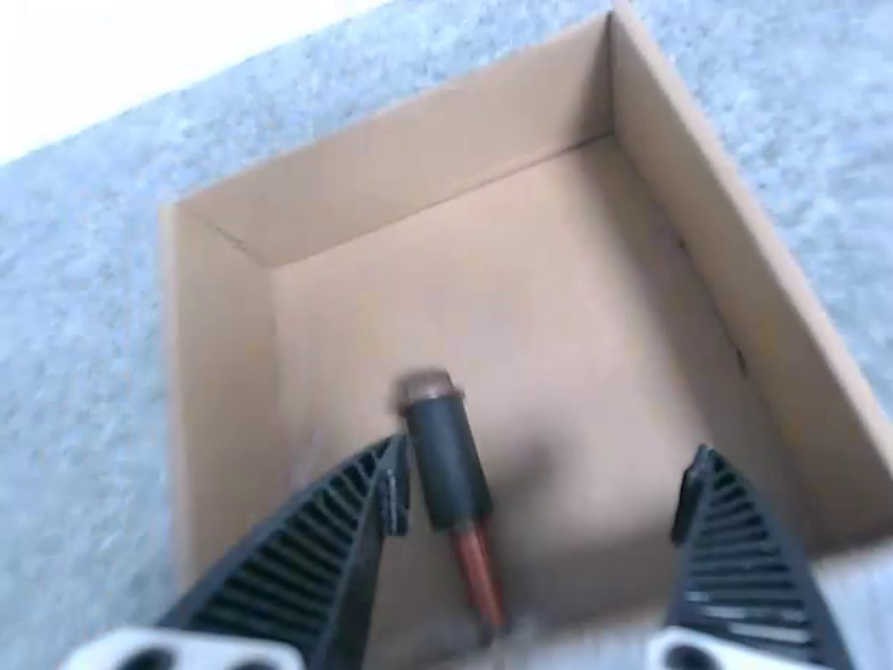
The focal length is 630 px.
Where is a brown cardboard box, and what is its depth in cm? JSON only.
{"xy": [540, 229], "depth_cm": 22.5}
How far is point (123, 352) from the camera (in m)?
0.261
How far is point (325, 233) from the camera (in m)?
0.241
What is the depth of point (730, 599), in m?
0.082
